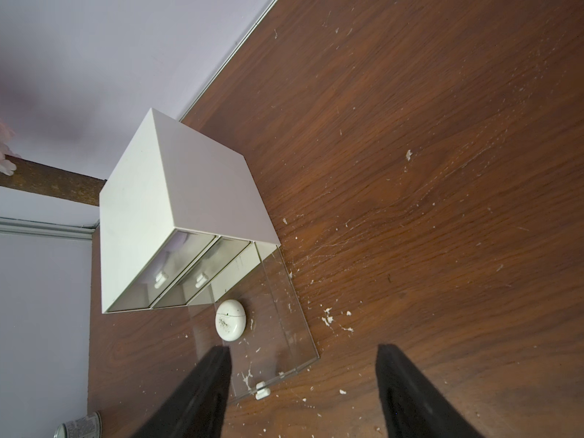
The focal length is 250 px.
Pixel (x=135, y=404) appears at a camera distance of 47 cm.
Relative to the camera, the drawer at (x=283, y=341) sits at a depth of 30 cm.
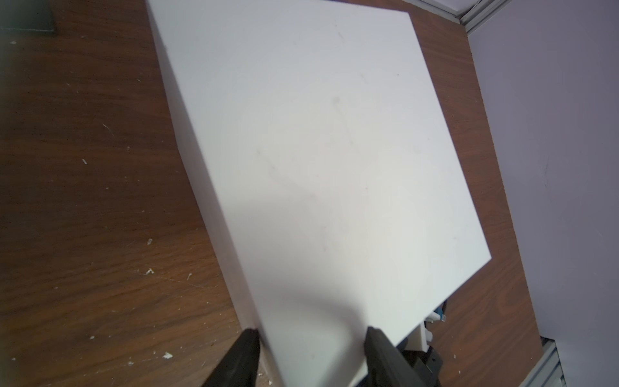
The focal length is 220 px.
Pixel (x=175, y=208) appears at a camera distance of 20 cm.
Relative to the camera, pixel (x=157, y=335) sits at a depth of 18 cm.
